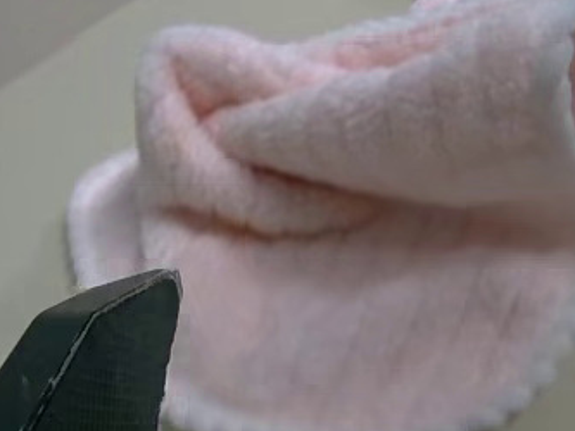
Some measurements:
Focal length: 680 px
Prompt: Find the distance between the spot at pixel (361, 333) and the towel at pixel (391, 214). I need it in millimeters. Answer in a sentence.
Response: I'd say 40 mm.

Prompt: I'm trying to tell which is farther from the camera, the spot at pixel (389, 302) or the spot at pixel (568, 395). Answer in a sentence.
Response: The spot at pixel (389, 302) sits farther back.

Prompt: Compared to the spot at pixel (73, 306), how much farther from the lens is the spot at pixel (361, 333) (millimeters)? Answer in a sentence.
Response: That's about 102 mm.

Prompt: Please tell me the depth of the spot at pixel (470, 304) as seen from the camera. I need it in millimeters. Tell me briefly.
Response: 177 mm.

Prompt: what depth is the towel at pixel (391, 214) at
I need it in millimeters. Tell me briefly.
Response: Roughly 205 mm.

